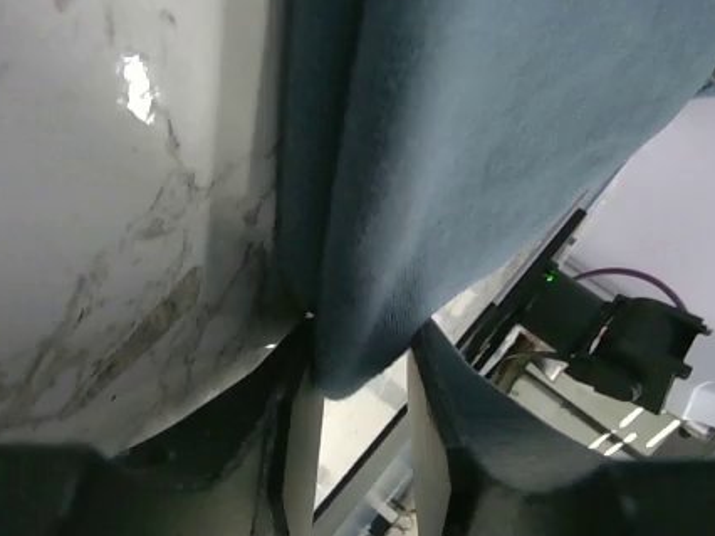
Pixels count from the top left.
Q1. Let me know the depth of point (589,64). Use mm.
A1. 125 millimeters

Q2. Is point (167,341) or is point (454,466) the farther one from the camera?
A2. point (167,341)

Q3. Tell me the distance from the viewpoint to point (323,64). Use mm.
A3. 79 millimeters

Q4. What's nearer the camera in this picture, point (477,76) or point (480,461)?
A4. point (480,461)

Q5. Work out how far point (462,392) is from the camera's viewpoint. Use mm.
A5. 97 millimeters

